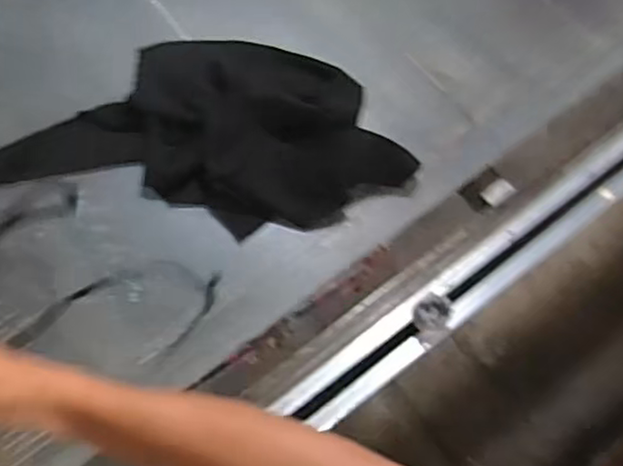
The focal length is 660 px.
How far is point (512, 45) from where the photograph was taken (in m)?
0.878

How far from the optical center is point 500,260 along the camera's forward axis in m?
0.755

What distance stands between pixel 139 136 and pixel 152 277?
168 millimetres

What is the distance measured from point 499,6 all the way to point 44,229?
0.633m

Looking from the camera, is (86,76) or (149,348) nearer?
(149,348)

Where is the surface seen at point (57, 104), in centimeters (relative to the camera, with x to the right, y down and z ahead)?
(-33.8, -17.0, 83.0)

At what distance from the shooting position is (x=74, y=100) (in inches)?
32.87

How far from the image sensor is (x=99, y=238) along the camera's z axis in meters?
0.719

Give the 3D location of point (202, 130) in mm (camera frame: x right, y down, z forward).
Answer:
(-133, -121, 768)

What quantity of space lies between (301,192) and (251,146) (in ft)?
0.266

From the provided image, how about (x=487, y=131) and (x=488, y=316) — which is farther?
(x=488, y=316)

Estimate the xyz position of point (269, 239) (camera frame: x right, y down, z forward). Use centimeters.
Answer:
(-5.4, 0.8, 76.5)

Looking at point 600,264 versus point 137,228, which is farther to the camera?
point 600,264

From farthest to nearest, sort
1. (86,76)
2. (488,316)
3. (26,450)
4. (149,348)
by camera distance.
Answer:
(488,316) → (86,76) → (149,348) → (26,450)

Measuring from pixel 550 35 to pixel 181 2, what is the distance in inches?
18.66

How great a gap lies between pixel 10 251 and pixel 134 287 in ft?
0.481

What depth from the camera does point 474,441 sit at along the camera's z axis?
1.505 m

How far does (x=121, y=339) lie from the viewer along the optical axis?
693mm

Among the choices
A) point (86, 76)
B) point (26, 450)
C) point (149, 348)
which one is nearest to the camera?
point (26, 450)

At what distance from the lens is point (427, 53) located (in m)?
0.890

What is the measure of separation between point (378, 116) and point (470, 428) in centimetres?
89.8

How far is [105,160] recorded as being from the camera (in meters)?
0.744

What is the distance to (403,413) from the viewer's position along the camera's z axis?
1470 mm
